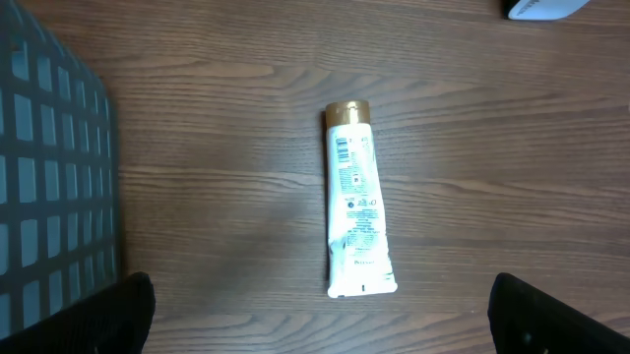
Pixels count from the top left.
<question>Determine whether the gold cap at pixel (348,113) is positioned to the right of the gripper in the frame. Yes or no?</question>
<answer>yes</answer>
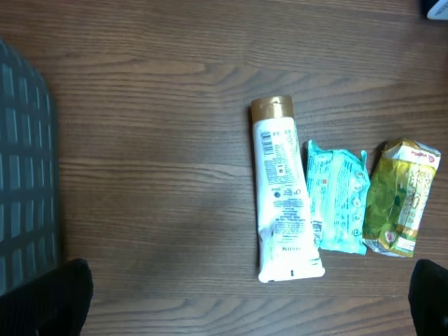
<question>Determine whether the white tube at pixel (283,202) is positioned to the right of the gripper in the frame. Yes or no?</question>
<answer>yes</answer>
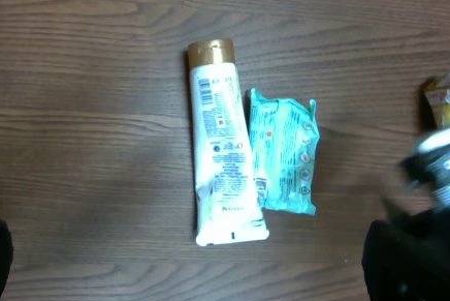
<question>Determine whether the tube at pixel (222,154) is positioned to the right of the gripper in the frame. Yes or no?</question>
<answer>yes</answer>
